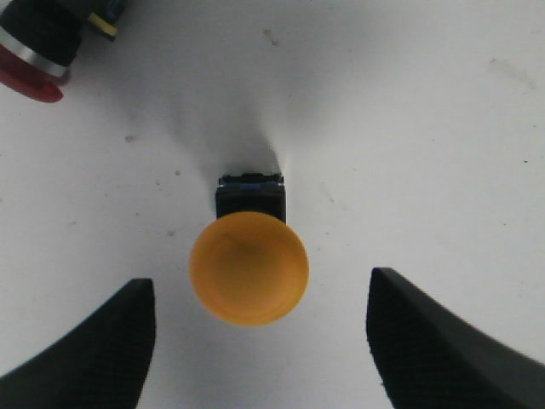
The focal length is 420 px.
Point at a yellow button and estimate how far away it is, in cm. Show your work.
Pixel: (249, 262)
Edge pixels: (197, 294), (300, 242)
Span in pixels = sqrt((300 - 197)^2 + (294 - 242)^2) = 115 px
True span ≈ 3.7 cm
Depth = focal length * true span / span in pixels = 420 * 3.7 / 115 = 13.5 cm
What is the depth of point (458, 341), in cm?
7.7
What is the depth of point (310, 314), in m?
0.22
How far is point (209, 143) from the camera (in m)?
0.20
